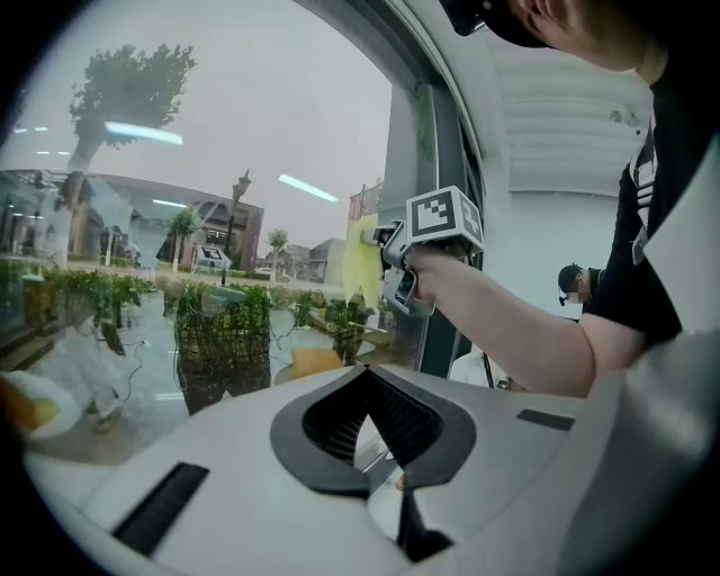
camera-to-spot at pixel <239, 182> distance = 27.2 cm
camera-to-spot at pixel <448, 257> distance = 20.1 cm
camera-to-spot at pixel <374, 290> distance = 32.9 cm
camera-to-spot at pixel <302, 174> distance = 35.7 cm
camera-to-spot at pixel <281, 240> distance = 34.3 cm
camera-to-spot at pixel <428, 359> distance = 63.9 cm
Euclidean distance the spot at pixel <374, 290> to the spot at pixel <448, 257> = 16.1 cm
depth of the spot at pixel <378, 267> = 31.4 cm
